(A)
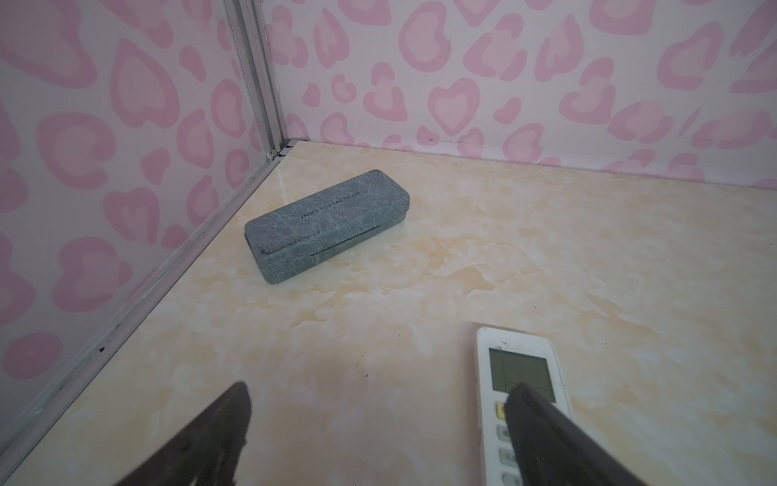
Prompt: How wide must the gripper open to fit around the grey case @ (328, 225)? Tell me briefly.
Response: About 6.7 centimetres.

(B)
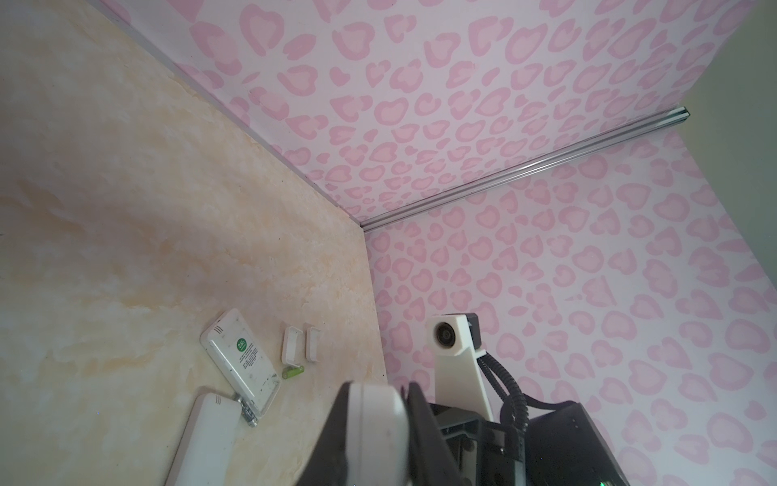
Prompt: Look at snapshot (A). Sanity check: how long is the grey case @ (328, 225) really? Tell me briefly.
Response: It comes to about 15.9 centimetres.

